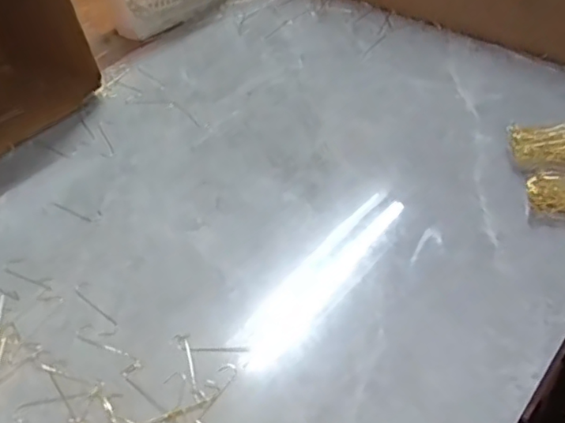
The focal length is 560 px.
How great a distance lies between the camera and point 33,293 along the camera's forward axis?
48.2cm

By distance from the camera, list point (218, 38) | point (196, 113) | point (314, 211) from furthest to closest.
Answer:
1. point (218, 38)
2. point (196, 113)
3. point (314, 211)

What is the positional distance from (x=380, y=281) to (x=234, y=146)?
9.23 inches

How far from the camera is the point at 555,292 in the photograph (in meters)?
0.434

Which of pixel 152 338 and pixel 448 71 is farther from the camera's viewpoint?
pixel 448 71

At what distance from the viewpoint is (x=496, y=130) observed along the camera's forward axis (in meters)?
0.566

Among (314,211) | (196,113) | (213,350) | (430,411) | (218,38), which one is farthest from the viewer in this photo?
(218,38)

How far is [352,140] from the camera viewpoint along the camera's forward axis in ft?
1.917

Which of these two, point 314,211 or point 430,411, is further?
point 314,211

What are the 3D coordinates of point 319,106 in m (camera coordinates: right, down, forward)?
(0.043, -0.120, 0.637)

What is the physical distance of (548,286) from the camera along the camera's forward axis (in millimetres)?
438

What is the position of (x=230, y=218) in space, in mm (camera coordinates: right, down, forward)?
(-49, 7, 523)

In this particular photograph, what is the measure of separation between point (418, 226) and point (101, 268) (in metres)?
0.280

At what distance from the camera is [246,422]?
38.6 cm

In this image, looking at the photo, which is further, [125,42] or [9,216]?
[125,42]

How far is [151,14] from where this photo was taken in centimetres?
80.5

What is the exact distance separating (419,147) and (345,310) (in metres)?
0.217

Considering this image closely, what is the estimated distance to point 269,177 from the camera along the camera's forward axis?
0.559 m

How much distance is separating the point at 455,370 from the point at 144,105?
46.0 cm

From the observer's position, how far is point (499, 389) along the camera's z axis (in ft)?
1.268

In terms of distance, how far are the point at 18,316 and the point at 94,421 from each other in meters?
0.125

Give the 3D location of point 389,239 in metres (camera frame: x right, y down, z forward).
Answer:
(0.093, 0.024, 0.483)

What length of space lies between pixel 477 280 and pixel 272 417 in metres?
0.200
